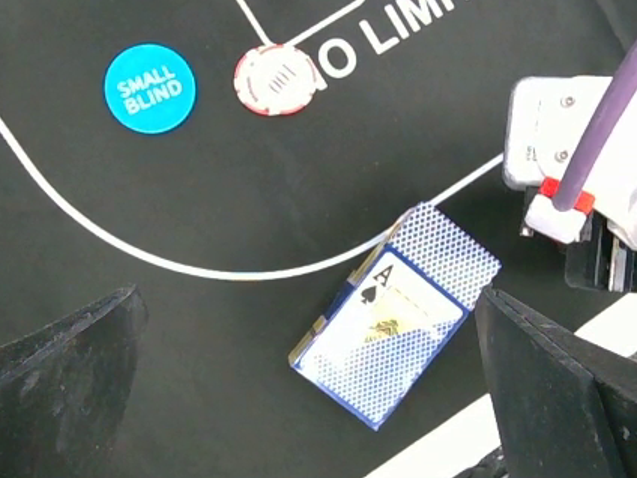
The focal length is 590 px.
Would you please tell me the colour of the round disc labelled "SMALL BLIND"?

The disc is bright blue with white lettering.

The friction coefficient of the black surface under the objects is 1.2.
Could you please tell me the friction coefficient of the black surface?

The friction coefficient of the black surface is 1.2.

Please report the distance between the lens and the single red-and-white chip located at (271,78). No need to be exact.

34 cm or so.

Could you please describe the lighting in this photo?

Bright, with some washed-out white areas.

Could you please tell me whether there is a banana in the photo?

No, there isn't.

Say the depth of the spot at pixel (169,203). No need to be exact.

34 cm.

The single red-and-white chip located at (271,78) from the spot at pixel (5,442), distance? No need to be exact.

~28 cm

